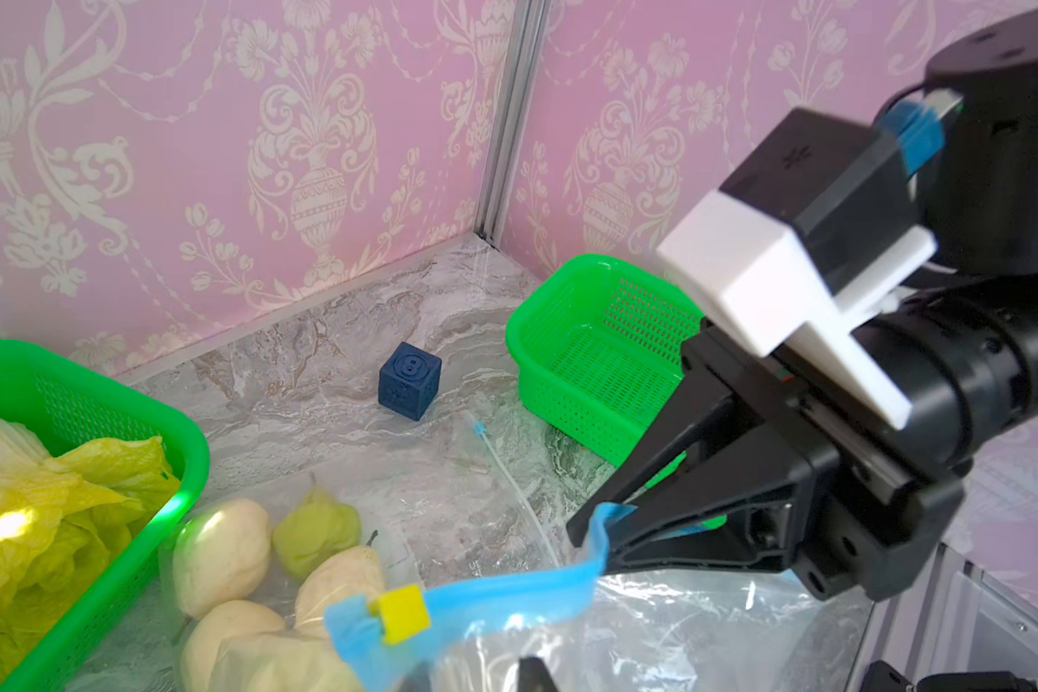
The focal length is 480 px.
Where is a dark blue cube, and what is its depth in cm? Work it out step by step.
Location: (410, 381)
Endpoints: (394, 412), (423, 350)
Apparent size = √((423 - 394)² + (412 - 350)²) = 68 px
Physical size ≈ 7.5 cm
Distance = focal length × physical size / apparent size = 480 × 7.5 / 68 = 52.9 cm
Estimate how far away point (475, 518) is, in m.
0.500
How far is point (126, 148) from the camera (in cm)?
42.5
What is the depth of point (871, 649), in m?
0.487
